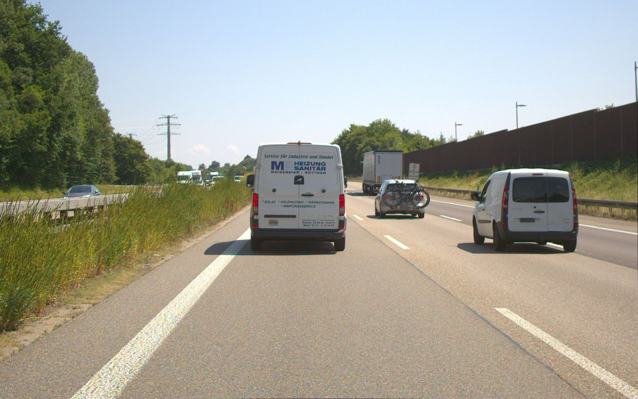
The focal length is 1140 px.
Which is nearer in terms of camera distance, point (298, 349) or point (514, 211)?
point (298, 349)

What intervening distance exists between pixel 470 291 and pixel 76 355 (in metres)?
7.34

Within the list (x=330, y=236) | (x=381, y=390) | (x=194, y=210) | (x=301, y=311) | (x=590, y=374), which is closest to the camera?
(x=381, y=390)

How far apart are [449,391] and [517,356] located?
6.31 ft

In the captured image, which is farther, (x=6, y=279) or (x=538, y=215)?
(x=538, y=215)

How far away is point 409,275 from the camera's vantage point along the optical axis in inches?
724

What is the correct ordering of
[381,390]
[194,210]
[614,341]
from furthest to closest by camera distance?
[194,210] > [614,341] > [381,390]

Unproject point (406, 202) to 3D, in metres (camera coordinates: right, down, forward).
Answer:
(3.47, 0.28, 43.89)

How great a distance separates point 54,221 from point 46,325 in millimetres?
1657

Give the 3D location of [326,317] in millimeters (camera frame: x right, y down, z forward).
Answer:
(101, 1340, 12561)

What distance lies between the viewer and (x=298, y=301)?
1419 centimetres

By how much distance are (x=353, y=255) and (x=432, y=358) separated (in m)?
13.0

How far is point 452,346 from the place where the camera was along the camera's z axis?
1054 cm

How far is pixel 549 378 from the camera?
886 cm

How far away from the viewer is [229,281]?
16.9 metres

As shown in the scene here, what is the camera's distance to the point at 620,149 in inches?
2884

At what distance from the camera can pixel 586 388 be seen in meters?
8.52

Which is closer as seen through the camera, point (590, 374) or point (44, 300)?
point (590, 374)

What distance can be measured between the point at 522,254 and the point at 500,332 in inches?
494

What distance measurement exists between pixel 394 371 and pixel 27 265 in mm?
4919

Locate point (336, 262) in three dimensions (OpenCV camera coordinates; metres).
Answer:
(0.35, 1.22, 20.79)

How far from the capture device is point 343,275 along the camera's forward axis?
1795 centimetres

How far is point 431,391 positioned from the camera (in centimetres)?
829
